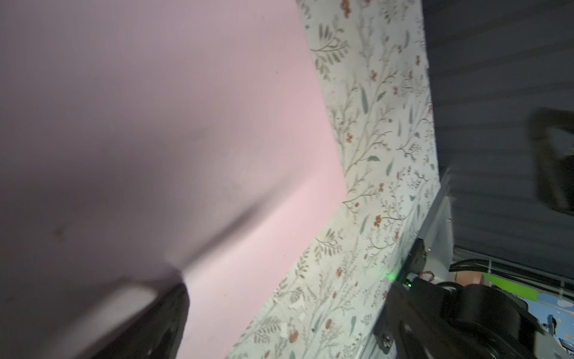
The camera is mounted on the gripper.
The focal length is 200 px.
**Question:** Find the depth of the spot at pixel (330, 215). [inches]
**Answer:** 8.7

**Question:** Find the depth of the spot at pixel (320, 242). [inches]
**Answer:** 8.6

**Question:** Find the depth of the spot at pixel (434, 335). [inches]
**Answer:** 2.6

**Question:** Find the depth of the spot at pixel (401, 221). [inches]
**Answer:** 13.7

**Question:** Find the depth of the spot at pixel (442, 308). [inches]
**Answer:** 12.4

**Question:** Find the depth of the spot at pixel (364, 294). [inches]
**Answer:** 11.4

